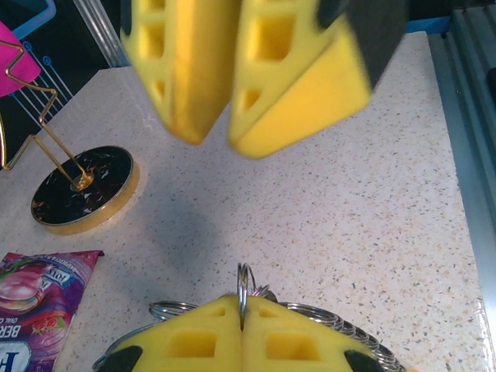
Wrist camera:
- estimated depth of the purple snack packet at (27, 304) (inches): 12.6
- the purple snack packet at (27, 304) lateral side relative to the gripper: left
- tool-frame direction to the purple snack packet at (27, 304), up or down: down
